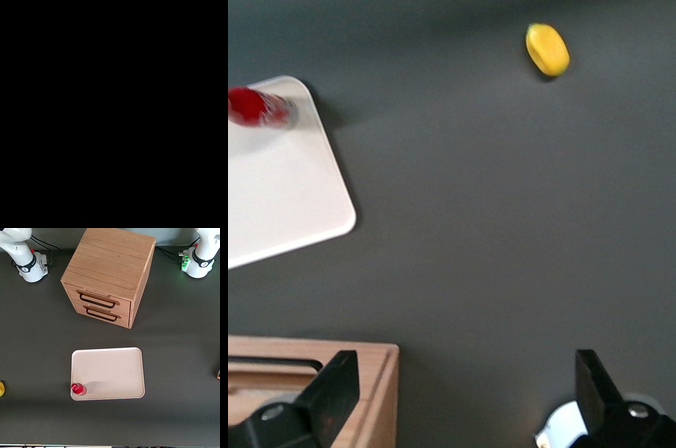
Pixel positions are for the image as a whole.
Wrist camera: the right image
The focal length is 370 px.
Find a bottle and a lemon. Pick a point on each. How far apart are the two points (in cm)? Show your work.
Bottle: pixel (244, 105), depth: about 44.3 cm
Lemon: pixel (546, 49), depth: about 56.4 cm
Offset across the image: about 40.7 cm
Depth offset = 56.4 - 44.3 = 12.1 cm
Straight-line distance = sqrt(offset across the image^2 + depth offset^2) = sqrt(40.7^2 + 12.1^2) = 42.5 cm
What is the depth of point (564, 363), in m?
0.735
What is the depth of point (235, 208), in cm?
61.2
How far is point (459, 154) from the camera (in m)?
0.626
